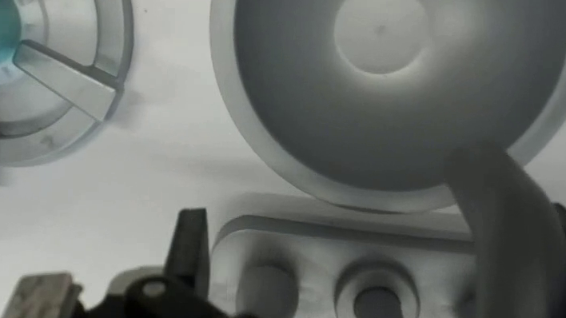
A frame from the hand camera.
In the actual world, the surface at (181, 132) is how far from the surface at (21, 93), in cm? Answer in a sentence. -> The real-world distance between the surface at (181, 132) and the surface at (21, 93) is approximately 8.2 cm.
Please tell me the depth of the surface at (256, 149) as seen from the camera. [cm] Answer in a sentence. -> From where the picture was taken, the surface at (256, 149) is about 28.9 cm away.
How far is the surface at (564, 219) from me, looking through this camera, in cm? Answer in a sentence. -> Looking through the camera, the surface at (564, 219) is about 14.8 cm away.
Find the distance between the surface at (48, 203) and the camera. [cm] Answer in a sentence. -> From where the picture was taken, the surface at (48, 203) is about 31.1 cm away.
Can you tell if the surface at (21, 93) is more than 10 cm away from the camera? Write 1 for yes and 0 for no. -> 1
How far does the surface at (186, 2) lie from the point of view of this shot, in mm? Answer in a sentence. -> The surface at (186, 2) is at a depth of 284 mm.
